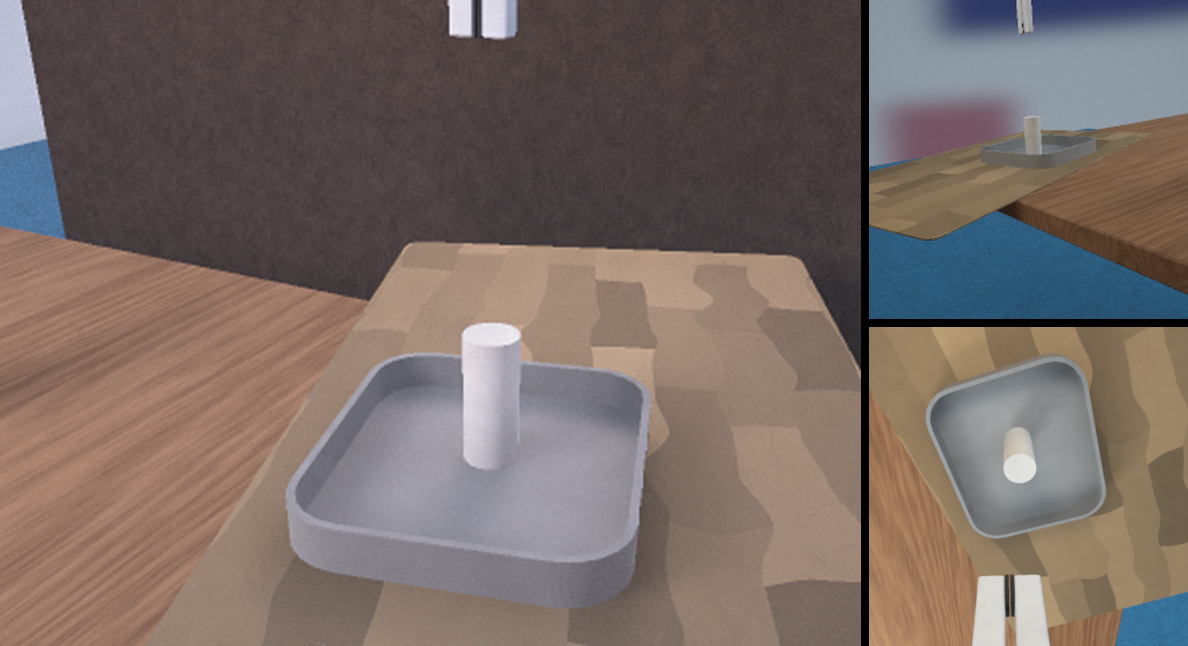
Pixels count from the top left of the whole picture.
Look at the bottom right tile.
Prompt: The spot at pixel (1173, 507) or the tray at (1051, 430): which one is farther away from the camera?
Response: the spot at pixel (1173, 507)

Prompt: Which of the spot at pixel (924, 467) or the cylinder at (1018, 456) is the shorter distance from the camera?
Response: the cylinder at (1018, 456)

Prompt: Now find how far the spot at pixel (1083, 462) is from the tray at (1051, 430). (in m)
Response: around 0.055m

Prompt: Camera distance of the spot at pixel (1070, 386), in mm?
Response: around 330mm

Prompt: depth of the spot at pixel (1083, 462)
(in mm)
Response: around 373mm

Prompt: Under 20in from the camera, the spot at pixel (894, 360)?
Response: yes

